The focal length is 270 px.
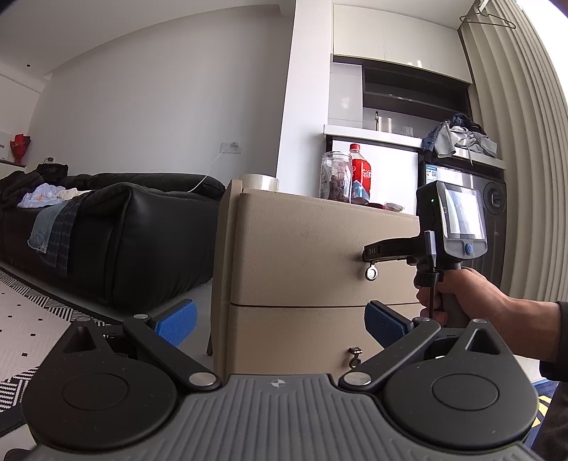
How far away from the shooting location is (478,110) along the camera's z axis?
1375 millimetres

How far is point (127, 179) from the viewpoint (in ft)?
5.668

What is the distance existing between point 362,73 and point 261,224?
1.786 meters

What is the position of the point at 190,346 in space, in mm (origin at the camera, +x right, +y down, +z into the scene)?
(-301, 367, 805)

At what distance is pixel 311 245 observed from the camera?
14.97 inches

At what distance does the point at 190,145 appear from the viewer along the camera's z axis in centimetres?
194.2

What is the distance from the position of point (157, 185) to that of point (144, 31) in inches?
81.25

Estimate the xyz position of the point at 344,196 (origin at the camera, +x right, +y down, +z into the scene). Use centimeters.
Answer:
(11.5, -7.4, 46.1)

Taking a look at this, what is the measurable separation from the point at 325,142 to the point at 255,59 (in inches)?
47.03

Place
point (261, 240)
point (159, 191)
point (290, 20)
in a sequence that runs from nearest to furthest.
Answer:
1. point (261, 240)
2. point (159, 191)
3. point (290, 20)

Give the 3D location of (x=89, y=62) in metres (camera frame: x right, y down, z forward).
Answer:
(-2.371, -2.178, 2.095)

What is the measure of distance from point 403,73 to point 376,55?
24.8 cm

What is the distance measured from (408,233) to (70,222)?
1158 mm

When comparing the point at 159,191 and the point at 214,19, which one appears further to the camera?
the point at 214,19

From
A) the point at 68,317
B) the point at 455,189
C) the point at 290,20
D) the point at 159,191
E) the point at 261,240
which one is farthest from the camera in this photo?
the point at 290,20

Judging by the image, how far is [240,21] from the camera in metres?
1.847

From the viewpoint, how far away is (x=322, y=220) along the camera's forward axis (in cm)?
38.4

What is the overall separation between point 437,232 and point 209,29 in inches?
106.99

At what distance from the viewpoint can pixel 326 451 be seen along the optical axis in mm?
37

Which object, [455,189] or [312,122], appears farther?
[312,122]

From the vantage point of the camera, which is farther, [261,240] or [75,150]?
[75,150]

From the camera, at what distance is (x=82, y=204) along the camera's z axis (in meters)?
0.851

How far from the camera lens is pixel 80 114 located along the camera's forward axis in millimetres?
2109
